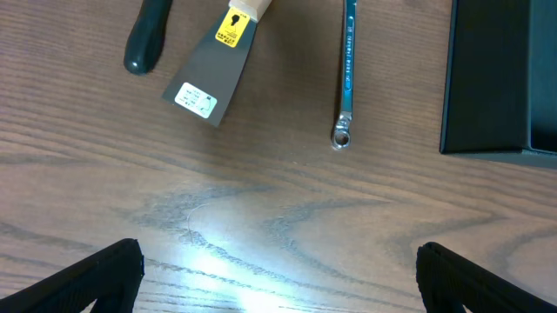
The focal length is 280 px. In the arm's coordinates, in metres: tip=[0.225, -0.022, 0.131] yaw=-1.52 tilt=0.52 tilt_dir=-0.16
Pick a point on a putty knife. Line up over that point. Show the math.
Putty knife: pixel (202, 87)
Where the gripper would land: (258, 206)
Offset right in the picture ~ -0.048 m
Offset up in the picture ~ 0.097 m
Picture right, in the arm's axes = (cos(yaw), sin(yaw)) = (cos(-1.52), sin(-1.52)) = (0.051, -0.999)
Picture up, in the arm's axes = (-sin(yaw), cos(yaw)) = (0.999, 0.051)
Move = offset right * picture right + offset up * picture up = -0.048 * (0.051, -0.999) + 0.097 * (0.999, 0.051) = (0.094, 0.053) m
Target = tip + move = (0.225, -0.022) + (0.094, 0.053) = (0.319, 0.031) m
Length of the move = sqrt(0.094**2 + 0.053**2) = 0.108 m
Lined up already (within 0.02 m)? 0.108 >= 0.02, so no
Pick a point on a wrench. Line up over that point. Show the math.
Wrench: pixel (341, 140)
Where the gripper would land: (258, 206)
Offset right in the picture ~ 0.070 m
Offset up in the picture ~ 0.057 m
Picture right, in the arm's axes = (cos(yaw), sin(yaw)) = (cos(-1.52), sin(-1.52)) = (0.051, -0.999)
Picture up, in the arm's axes = (-sin(yaw), cos(yaw)) = (0.999, 0.051)
Move = offset right * picture right + offset up * picture up = 0.070 * (0.051, -0.999) + 0.057 * (0.999, 0.051) = (0.061, -0.067) m
Target = tip + move = (0.225, -0.022) + (0.061, -0.067) = (0.286, -0.089) m
Length of the move = sqrt(0.061**2 + (-0.067)**2) = 0.091 m
Lined up already (within 0.02 m)? 0.091 >= 0.02, so no
